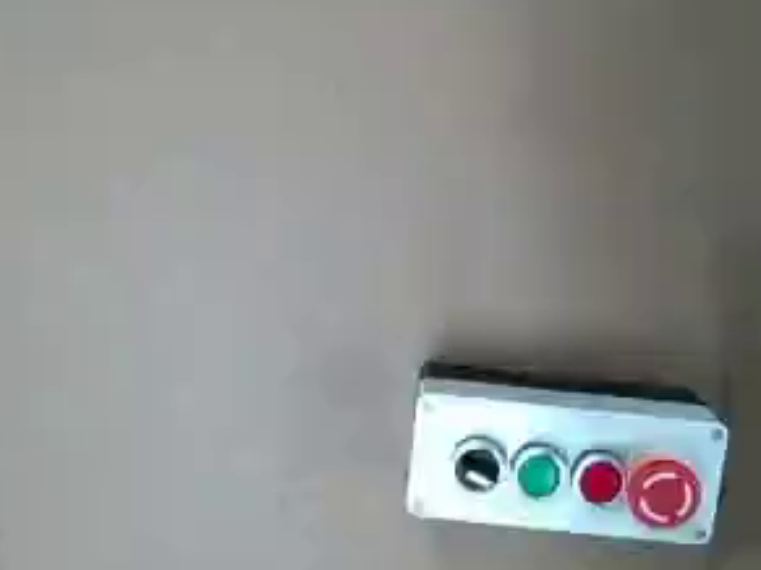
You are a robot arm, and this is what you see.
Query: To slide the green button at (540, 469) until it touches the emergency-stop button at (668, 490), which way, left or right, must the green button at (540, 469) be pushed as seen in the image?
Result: right
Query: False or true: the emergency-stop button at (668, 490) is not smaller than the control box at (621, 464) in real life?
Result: false
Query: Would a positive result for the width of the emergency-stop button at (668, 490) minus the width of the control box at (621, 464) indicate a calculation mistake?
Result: yes
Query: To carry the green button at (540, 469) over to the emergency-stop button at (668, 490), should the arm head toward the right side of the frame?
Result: yes
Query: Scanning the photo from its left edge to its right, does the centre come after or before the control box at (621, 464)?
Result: before
